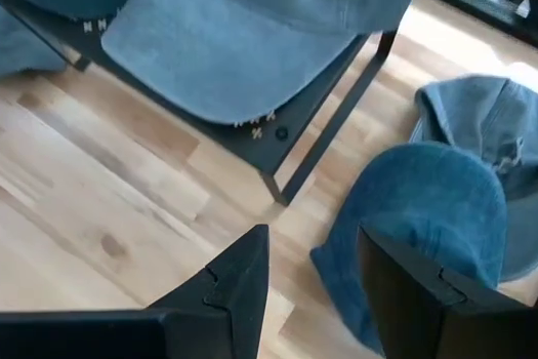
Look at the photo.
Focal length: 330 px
For the fingertips to be even with the dark blue hat located at column 423, row 221, the arm must advance 0.17 m.
With the gripper as reference, the dark blue hat located at column 423, row 221 sits to the right.
